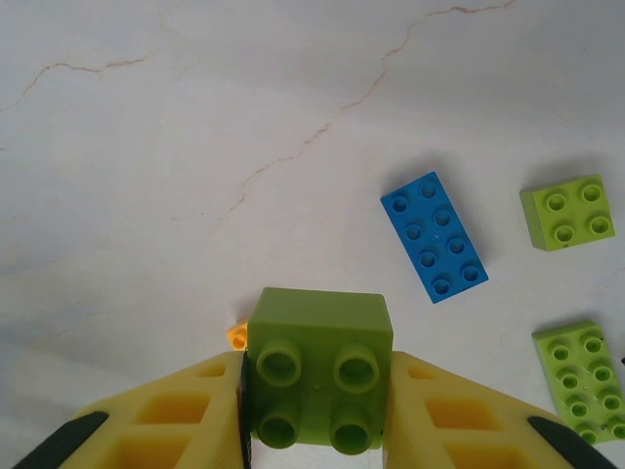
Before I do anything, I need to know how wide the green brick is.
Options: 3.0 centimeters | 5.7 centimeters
3.0 centimeters

